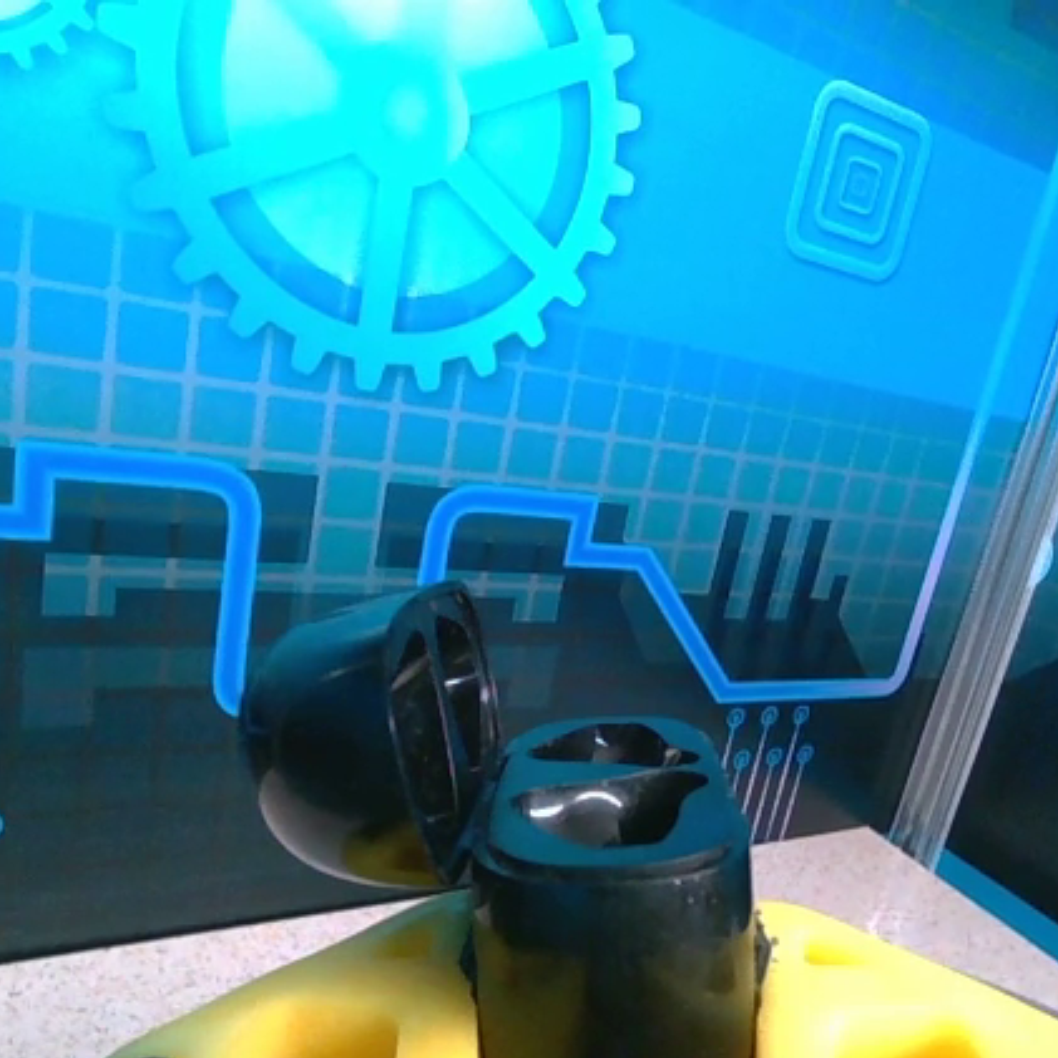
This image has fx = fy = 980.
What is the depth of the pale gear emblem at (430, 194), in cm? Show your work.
Actual size ≈ 27.5 cm
Endpoints: (134, 194), (624, 194)
Size in pixels = 624 - 134 = 490 px
Distance = focal length × actual size / size in pixels = 980 × 27.5 / 490 = 55.0 cm
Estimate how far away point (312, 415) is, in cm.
54.2
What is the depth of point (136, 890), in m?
0.58
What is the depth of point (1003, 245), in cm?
78.1
